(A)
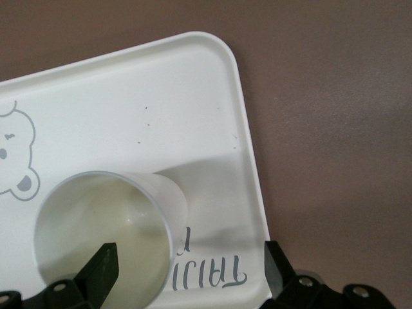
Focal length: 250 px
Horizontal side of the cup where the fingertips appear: right
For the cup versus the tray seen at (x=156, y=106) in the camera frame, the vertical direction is down.
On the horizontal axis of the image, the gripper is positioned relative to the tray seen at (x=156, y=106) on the right.
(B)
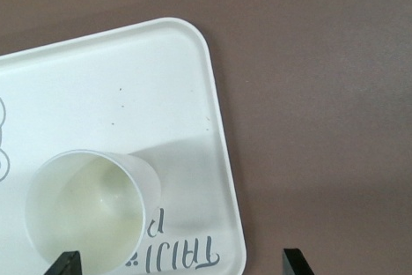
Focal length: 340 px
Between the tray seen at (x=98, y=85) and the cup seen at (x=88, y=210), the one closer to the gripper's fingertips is the cup.
